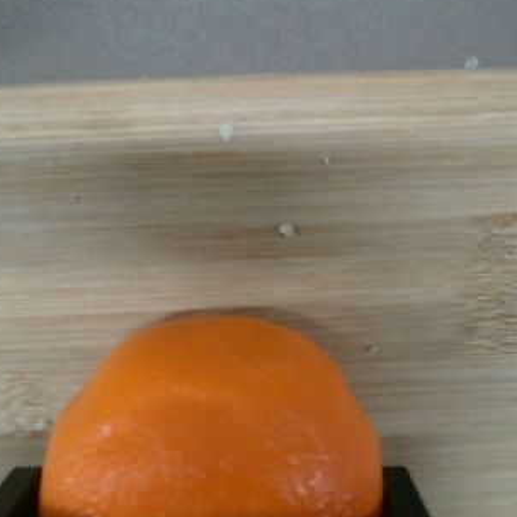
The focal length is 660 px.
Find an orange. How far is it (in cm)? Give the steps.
Location: (210, 497)
Opposite edges: (43, 478), (380, 478)
Size in pixels = 380 - 43 = 337 px
Actual size ≈ 6.6 cm
Distance = focal length × actual size / size in pixels = 660 × 6.6 / 337 = 12.9 cm
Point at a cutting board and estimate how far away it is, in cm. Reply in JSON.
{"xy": [490, 240], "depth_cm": 16.4}
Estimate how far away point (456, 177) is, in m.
0.16
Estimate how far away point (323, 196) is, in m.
0.16
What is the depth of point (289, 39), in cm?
16.5
